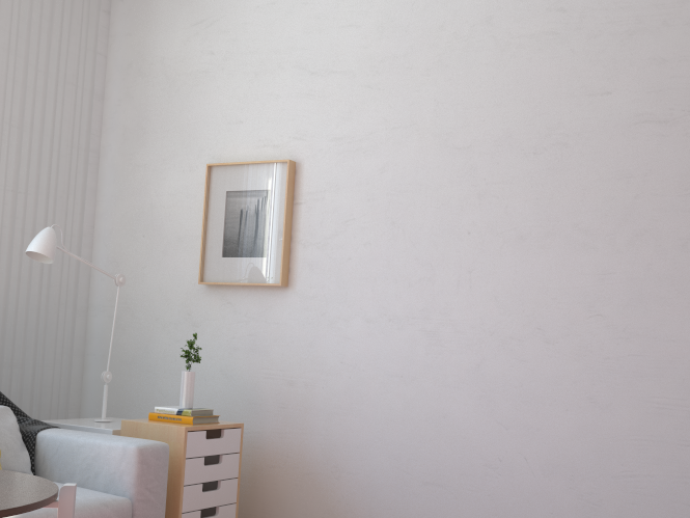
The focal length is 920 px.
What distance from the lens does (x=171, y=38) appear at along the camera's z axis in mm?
4303

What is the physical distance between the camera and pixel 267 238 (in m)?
3.85

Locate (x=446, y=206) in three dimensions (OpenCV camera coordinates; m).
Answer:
(0.39, -0.20, 3.50)

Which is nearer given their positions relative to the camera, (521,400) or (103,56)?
(521,400)

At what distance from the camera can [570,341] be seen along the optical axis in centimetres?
320

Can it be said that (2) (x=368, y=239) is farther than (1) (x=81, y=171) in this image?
No

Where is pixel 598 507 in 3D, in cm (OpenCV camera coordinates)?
(87, 85, 308)

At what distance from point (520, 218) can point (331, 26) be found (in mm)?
1187

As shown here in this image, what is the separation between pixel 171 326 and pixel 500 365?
1.55 m

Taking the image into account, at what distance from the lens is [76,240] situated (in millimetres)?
4209

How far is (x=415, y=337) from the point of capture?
11.5 ft

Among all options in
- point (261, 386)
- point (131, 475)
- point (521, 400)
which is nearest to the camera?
point (131, 475)

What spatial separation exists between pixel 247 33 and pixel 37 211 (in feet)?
3.90

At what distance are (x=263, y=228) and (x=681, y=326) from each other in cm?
173

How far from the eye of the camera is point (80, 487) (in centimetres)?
313

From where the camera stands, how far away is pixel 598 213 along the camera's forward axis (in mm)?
3205

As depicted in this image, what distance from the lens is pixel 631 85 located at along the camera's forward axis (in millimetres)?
3201

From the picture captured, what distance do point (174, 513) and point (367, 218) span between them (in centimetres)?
134

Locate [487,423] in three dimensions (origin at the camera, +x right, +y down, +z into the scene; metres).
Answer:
(0.52, 0.60, 3.32)

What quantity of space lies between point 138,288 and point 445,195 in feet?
5.09

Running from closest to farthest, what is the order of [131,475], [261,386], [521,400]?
[131,475], [521,400], [261,386]

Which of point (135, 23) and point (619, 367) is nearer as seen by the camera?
point (619, 367)

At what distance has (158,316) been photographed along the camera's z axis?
4155 millimetres
